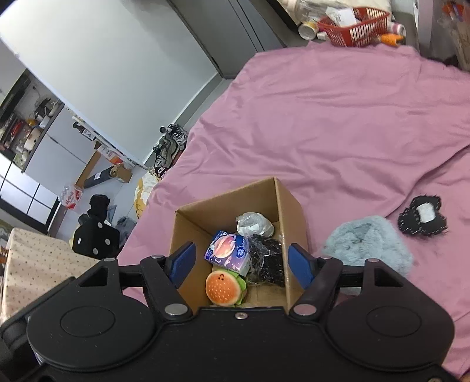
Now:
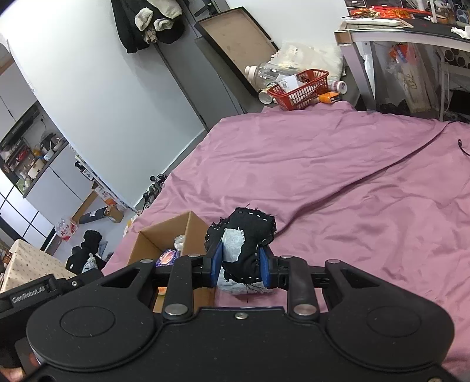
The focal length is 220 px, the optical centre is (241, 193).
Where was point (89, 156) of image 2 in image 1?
[88, 114]
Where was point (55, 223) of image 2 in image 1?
[58, 192]
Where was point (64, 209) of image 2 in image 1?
[66, 176]
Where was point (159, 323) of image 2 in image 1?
on the gripper
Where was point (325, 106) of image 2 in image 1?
[389, 48]
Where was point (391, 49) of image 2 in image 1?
[444, 5]
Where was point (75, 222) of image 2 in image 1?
[79, 188]
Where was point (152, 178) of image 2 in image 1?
[162, 129]
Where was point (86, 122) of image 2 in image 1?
[82, 76]
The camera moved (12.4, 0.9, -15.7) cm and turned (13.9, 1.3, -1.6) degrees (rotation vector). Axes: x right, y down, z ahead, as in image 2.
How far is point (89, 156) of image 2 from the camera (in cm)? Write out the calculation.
In image 1: (88, 114)
Lens distortion: too large to triangulate
Depth ≈ 120.4 cm
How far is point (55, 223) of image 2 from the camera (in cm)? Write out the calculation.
In image 1: (58, 192)
Lens distortion: too large to triangulate
Depth ≈ 187.6 cm
